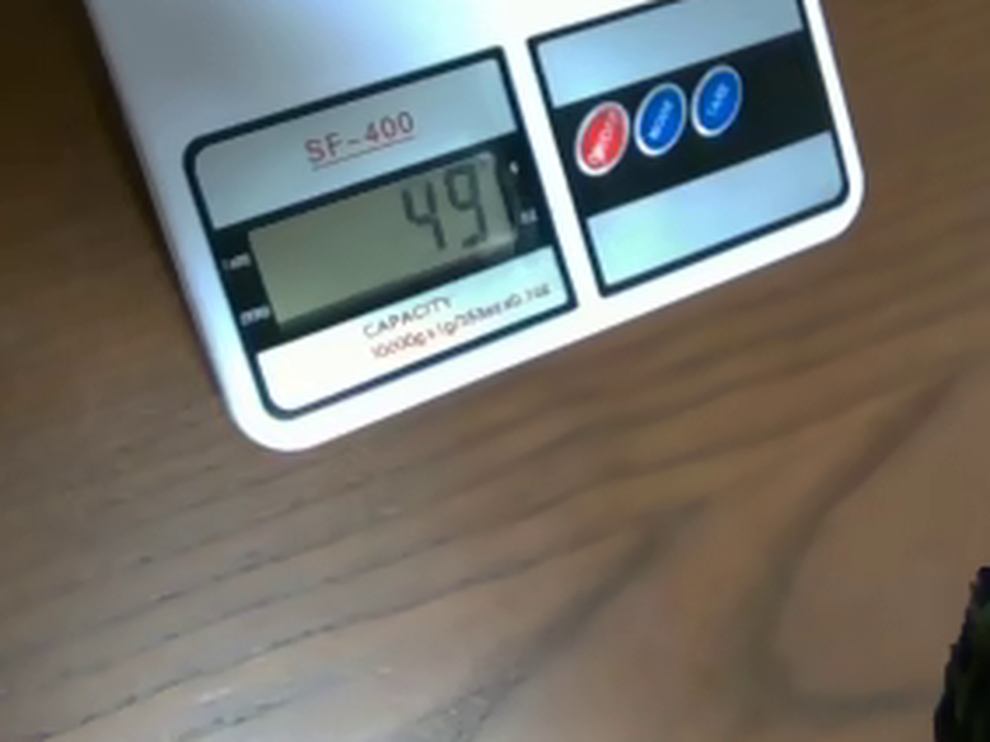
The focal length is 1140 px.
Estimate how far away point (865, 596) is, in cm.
26.5
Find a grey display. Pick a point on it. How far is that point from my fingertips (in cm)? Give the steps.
Where the fingertips would meet: at (400, 659), depth ≈ 9.5 cm
Grey display: at (414, 225), depth ≈ 22.2 cm
Ahead = object depth - fingertip depth = 22.2 - 9.5 = 12.7 cm
Right of the fingertips ≈ 0.1 cm
Down from the fingertips ≈ -4.0 cm
Straight-line distance = √(ahead² + right² + down²) = √(12.7² + 0.1² + (-4.0)²) = 13.3 cm
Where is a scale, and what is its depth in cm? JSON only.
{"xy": [467, 43], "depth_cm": 22.5}
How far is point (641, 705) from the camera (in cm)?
24.6
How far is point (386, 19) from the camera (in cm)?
22.0
